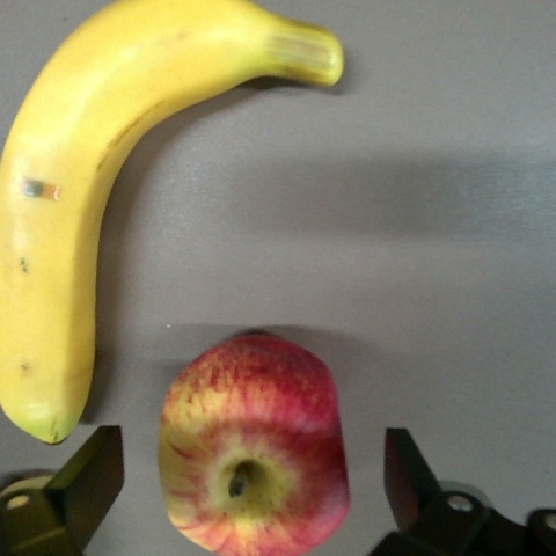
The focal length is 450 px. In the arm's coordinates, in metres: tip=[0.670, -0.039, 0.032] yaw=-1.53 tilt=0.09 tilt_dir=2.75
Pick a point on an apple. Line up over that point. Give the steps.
Apple: pixel (254, 445)
Where the gripper would land: (253, 452)
Gap right in the picture ~ 0.004 m
Gap up in the picture ~ 0.018 m
Picture right, in the arm's axes = (cos(yaw), sin(yaw)) = (cos(-1.53), sin(-1.53)) = (0.041, -0.999)
Picture up, in the arm's axes = (-sin(yaw), cos(yaw)) = (0.999, 0.041)
Move = gap right * picture right + gap up * picture up = 0.004 * (0.041, -0.999) + 0.018 * (0.999, 0.041) = (0.018, -0.003) m
Target = tip + move = (0.670, -0.039) + (0.018, -0.003) = (0.688, -0.042) m
Length of the move = sqrt(0.018**2 + (-0.003)**2) = 0.018 m
Lined up to begin with (within 0.02 m)? 0.018 < 0.02, so yes
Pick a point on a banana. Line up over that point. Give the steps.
Banana: pixel (97, 192)
Where the gripper would land: (253, 452)
Gap right in the picture ~ -0.052 m
Gap up in the picture ~ 0.095 m
Picture right, in the arm's axes = (cos(yaw), sin(yaw)) = (cos(-1.53), sin(-1.53)) = (0.041, -0.999)
Picture up, in the arm's axes = (-sin(yaw), cos(yaw)) = (0.999, 0.041)
Move = gap right * picture right + gap up * picture up = -0.052 * (0.041, -0.999) + 0.095 * (0.999, 0.041) = (0.093, 0.056) m
Target = tip + move = (0.670, -0.039) + (0.093, 0.056) = (0.763, 0.017) m
Length of the move = sqrt(0.093**2 + 0.056**2) = 0.109 m
Lined up to begin with (within 0.02 m)? 0.109 >= 0.02, so no
